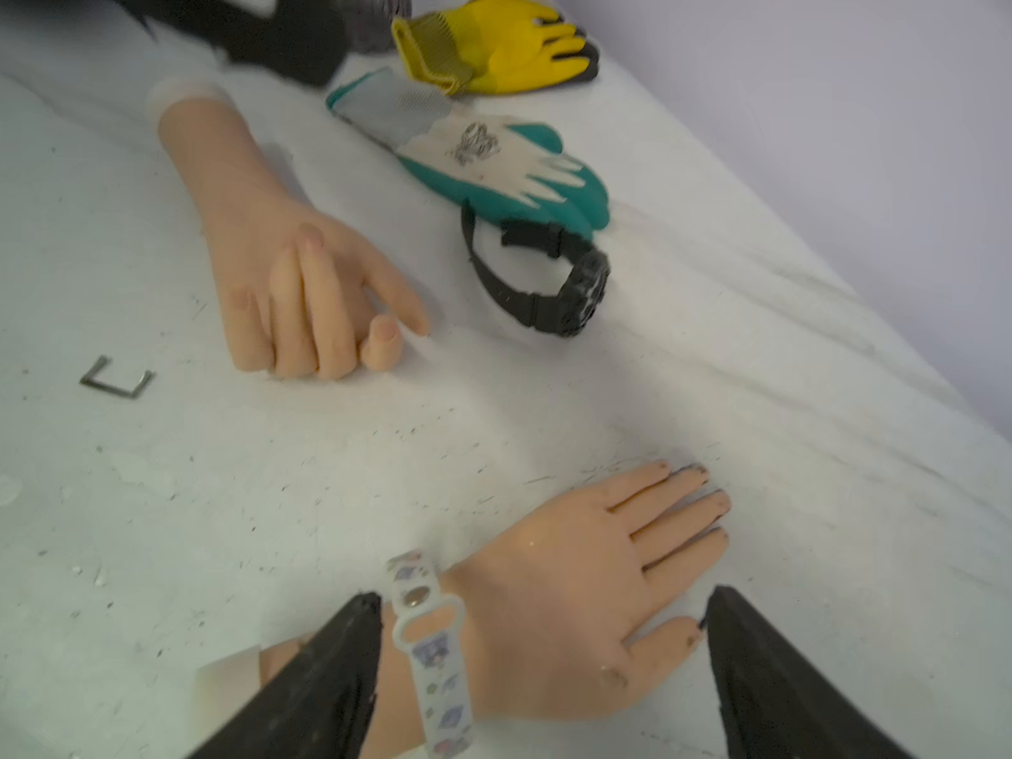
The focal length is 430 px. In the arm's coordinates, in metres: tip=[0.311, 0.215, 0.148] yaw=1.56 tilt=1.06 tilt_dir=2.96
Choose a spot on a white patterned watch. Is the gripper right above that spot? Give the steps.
White patterned watch: pixel (438, 677)
Going straight down, the gripper lands at: (476, 633)
Gap right in the image ≈ -0.017 m
Gap up in the image ≈ -0.013 m
Image right, in the arm's axes = (cos(yaw), sin(yaw)) = (cos(1.56), sin(1.56)) = (0.011, 1.000)
Image up, in the arm's axes = (-sin(yaw), cos(yaw)) = (-1.000, 0.011)
Move = gap right * image right + gap up * image up = -0.017 * (0.011, 1.000) + (-0.013) * (-1.000, 0.011) = (0.013, -0.017) m
Goal = tip + move = (0.311, 0.215) + (0.013, -0.017) = (0.324, 0.198) m
Length of the move = sqrt(0.013^2 + (-0.017)^2) = 0.021 m
Lined up (within 0.02 m)? 0.021 >= 0.02, so no
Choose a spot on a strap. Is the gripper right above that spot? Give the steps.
Strap: pixel (427, 625)
Going straight down, the gripper lands at: (476, 633)
Gap right in the image ≈ -0.022 m
Gap up in the image ≈ 0.000 m
Image right, in the arm's axes = (cos(yaw), sin(yaw)) = (cos(1.56), sin(1.56)) = (0.011, 1.000)
Image up, in the arm's axes = (-sin(yaw), cos(yaw)) = (-1.000, 0.011)
Move = gap right * image right + gap up * image up = -0.022 * (0.011, 1.000) + 0.000 * (-1.000, 0.011) = (0.000, -0.022) m
Goal = tip + move = (0.311, 0.215) + (0.000, -0.022) = (0.311, 0.193) m
Length of the move = sqrt(0.000^2 + (-0.022)^2) = 0.022 m
Lined up (within 0.02 m)? 0.022 >= 0.02, so no
